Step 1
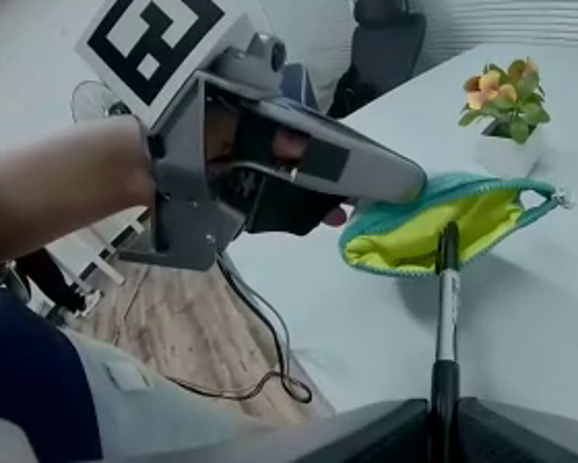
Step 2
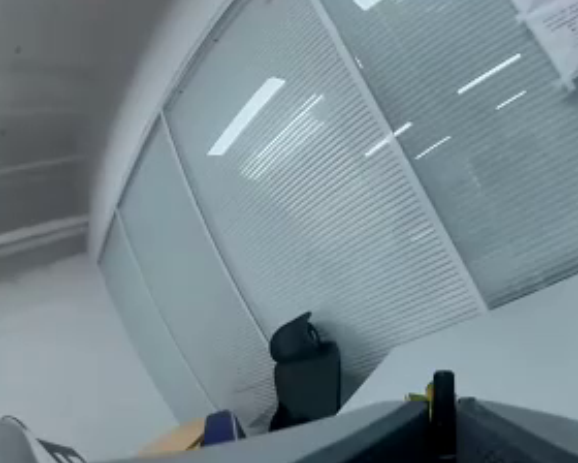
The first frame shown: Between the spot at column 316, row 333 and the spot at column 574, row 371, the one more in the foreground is the spot at column 574, row 371.
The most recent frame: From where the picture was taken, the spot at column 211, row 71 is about 1553 mm away.
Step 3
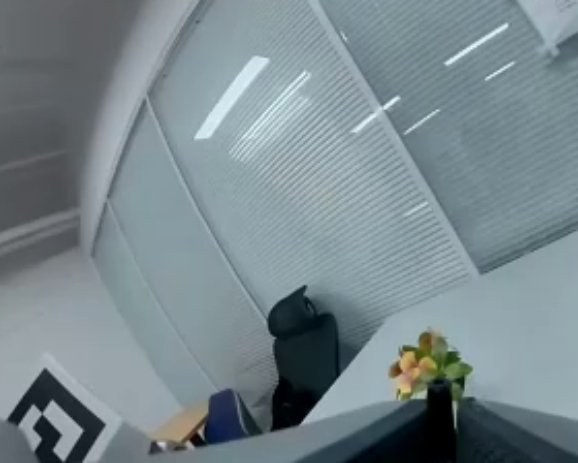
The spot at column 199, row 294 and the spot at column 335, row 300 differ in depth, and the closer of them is the spot at column 335, row 300.
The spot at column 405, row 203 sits 975 mm from the camera.
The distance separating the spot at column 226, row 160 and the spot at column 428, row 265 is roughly 1016 mm.
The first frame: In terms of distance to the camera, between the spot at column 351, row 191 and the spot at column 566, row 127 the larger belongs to the spot at column 566, row 127.
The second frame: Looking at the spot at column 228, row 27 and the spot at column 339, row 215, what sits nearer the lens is the spot at column 339, row 215.
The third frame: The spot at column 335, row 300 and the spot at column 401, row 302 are 303 mm apart.
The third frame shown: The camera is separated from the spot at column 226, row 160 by 1516 mm.
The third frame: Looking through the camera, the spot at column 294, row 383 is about 1239 mm away.
